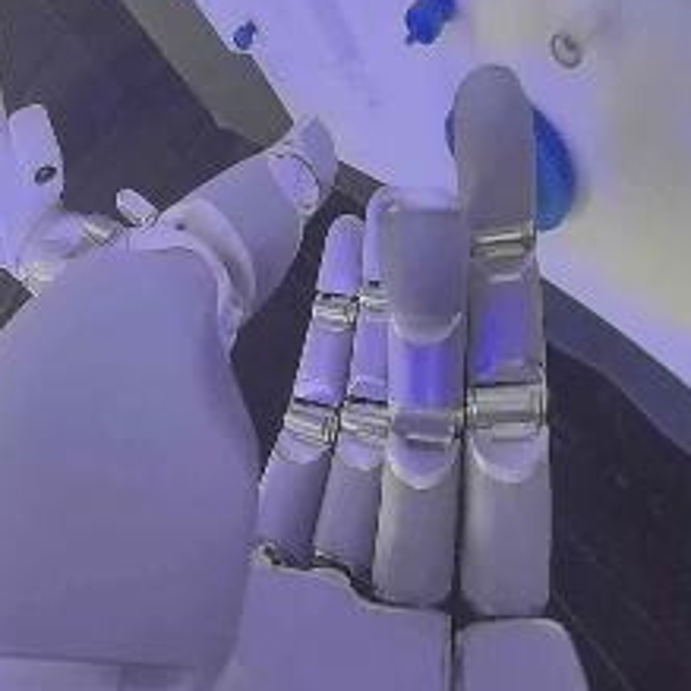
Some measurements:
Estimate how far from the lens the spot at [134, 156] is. approximately 39.1 inches
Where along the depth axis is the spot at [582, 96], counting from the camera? approximately 4.9 inches
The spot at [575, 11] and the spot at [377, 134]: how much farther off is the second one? approximately 6.1 inches
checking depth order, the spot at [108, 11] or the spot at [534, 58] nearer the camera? the spot at [534, 58]
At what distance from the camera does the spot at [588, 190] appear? approximately 6.1 inches
